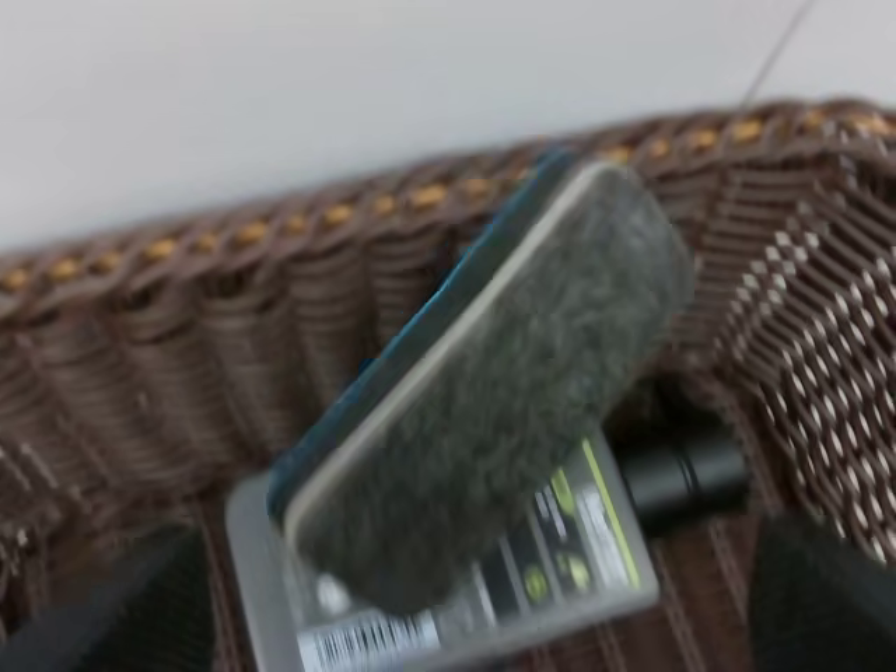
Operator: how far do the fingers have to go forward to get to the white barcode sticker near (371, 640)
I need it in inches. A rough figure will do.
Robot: 3
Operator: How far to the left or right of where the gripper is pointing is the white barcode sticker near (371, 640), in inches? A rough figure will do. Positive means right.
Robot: -1
